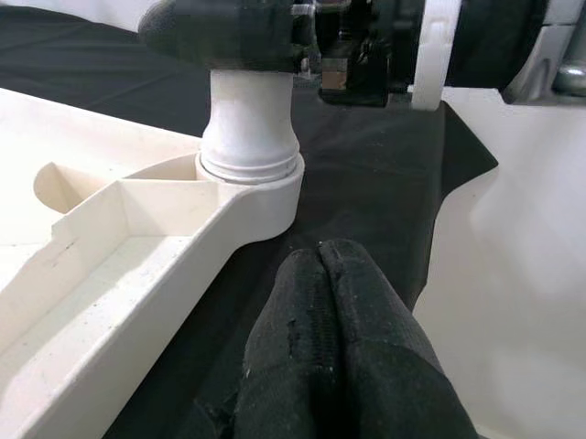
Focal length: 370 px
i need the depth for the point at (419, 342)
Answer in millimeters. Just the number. 62
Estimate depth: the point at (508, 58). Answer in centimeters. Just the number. 12.6
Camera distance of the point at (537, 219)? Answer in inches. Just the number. 18.7
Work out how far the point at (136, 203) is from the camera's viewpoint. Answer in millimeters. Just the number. 241
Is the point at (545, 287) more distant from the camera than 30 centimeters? Yes.
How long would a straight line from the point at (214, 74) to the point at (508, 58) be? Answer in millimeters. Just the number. 139
